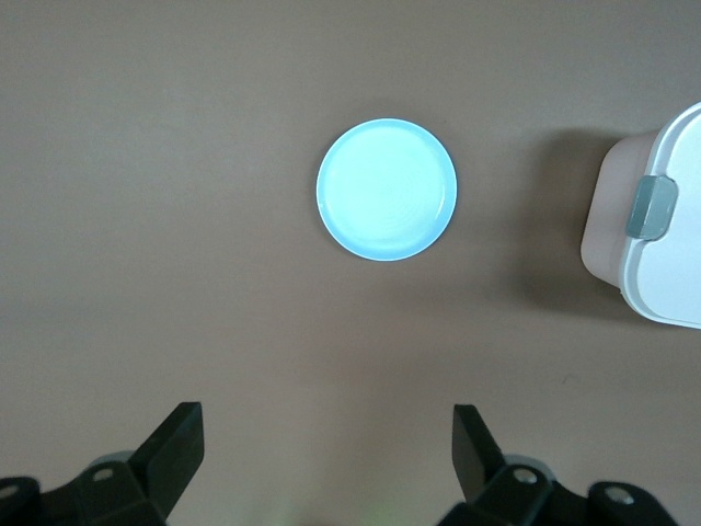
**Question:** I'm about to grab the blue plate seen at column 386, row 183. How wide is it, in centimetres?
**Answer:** roughly 18.6 cm

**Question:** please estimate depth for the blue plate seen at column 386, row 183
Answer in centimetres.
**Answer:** roughly 57.6 cm

